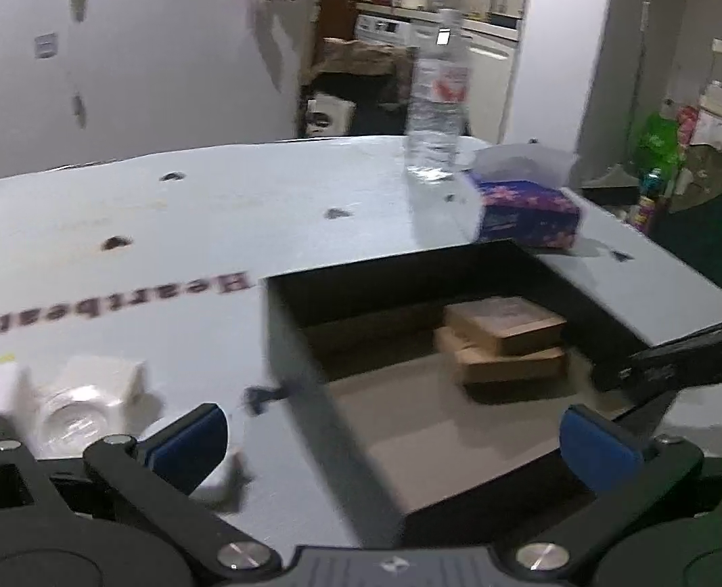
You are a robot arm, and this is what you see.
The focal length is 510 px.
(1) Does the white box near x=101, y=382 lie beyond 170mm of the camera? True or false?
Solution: true
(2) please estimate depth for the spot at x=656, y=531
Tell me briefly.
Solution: 59mm.
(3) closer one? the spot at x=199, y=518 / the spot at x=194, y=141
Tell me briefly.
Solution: It looks like the spot at x=199, y=518 is nearer.
